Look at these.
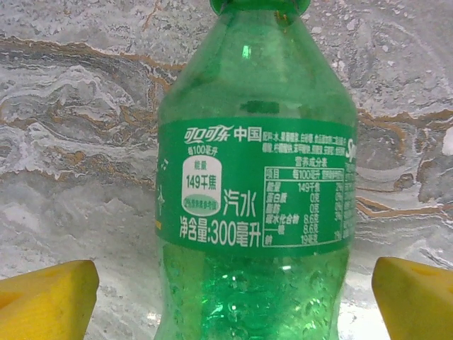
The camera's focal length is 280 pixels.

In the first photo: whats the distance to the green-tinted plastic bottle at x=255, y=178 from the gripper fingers Around 0.039 meters.
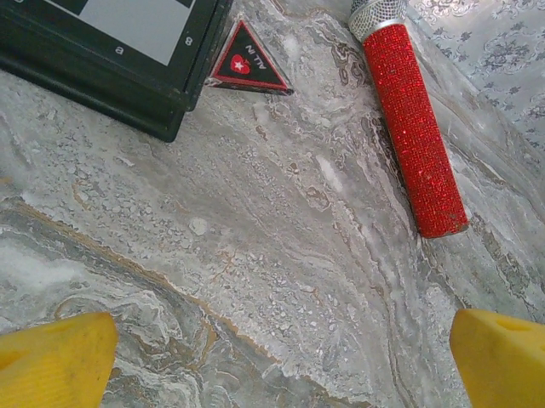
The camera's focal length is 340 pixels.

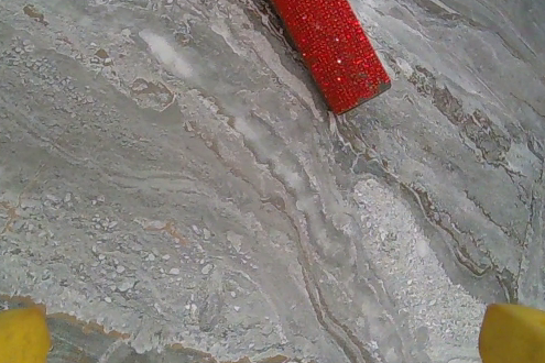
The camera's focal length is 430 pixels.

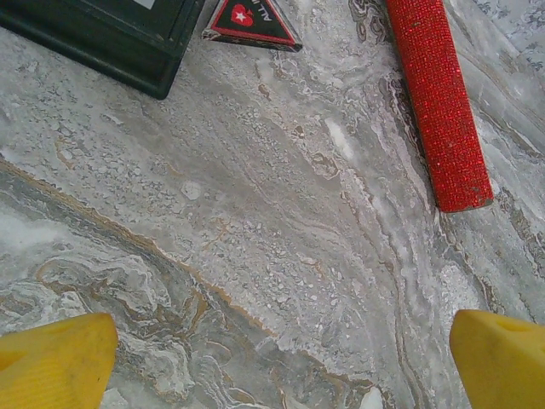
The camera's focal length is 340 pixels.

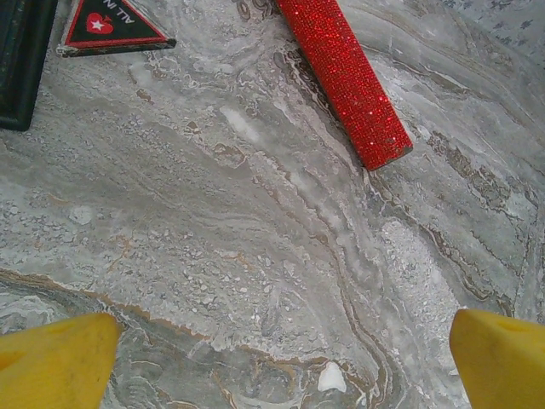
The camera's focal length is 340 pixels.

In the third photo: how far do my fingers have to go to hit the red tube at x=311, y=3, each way 0.029 meters right, 0.051 meters up, 0.193 meters forward.
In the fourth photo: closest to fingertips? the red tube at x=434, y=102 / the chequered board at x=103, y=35 The chequered board.
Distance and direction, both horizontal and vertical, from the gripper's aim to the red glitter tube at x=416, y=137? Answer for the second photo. 0.115 meters right, 0.002 meters up.
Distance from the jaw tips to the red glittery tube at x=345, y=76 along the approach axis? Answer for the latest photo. Around 0.193 meters.
